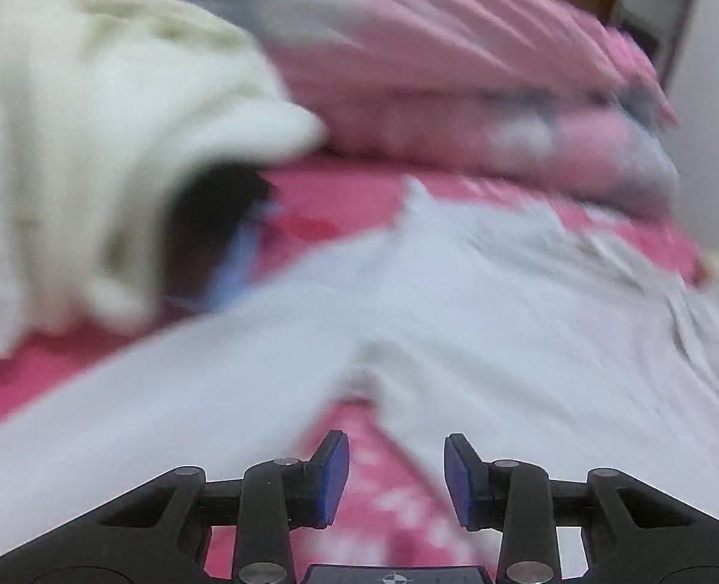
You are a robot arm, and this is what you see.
From the lens, point (341, 80) is about 0.51 metres away.
Measured point to point, point (625, 113) and point (341, 80) are 0.70 metres apart.
Along the optical axis, point (625, 113) is offset behind point (157, 53) by 0.52 metres.
The Euclidean distance from point (686, 208) to point (473, 139) measures 1.52 metres.
Point (473, 139) appears at a camera distance of 0.65 metres.
